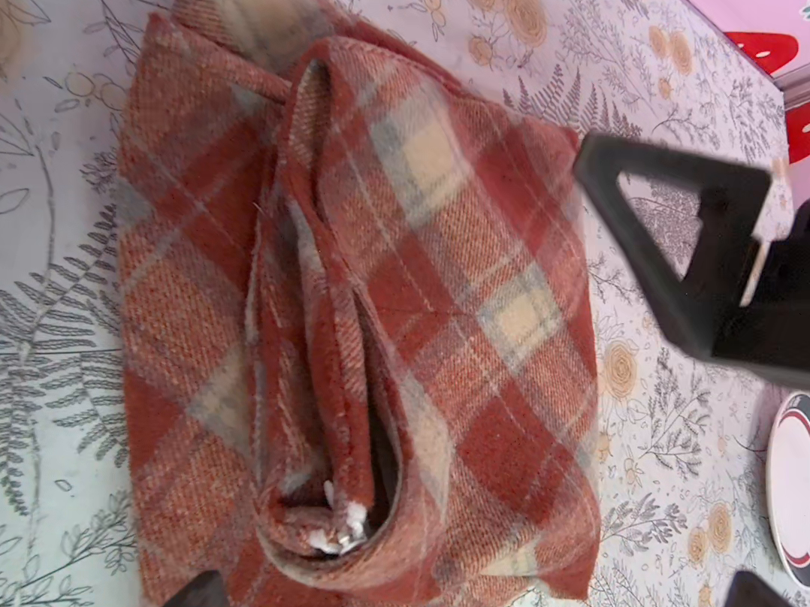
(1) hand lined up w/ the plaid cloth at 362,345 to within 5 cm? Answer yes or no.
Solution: Yes.
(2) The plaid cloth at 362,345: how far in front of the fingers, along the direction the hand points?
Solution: Approx. 3.7 in.
